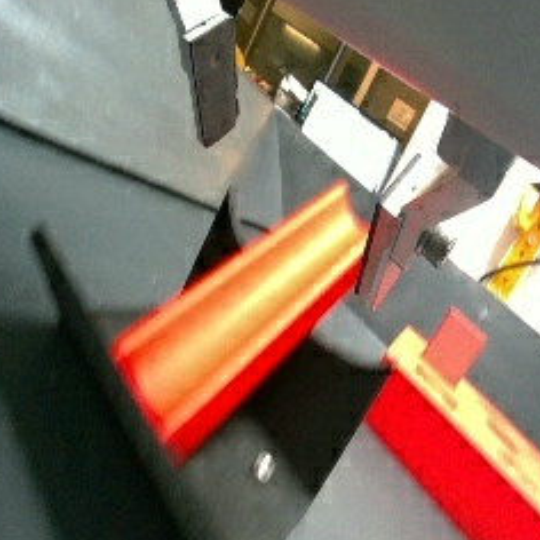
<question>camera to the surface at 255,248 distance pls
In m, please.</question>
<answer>About 0.177 m.</answer>
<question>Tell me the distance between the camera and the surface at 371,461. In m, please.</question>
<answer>I'd say 0.268 m.</answer>
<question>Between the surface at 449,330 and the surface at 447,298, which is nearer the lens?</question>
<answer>Closer: the surface at 449,330</answer>
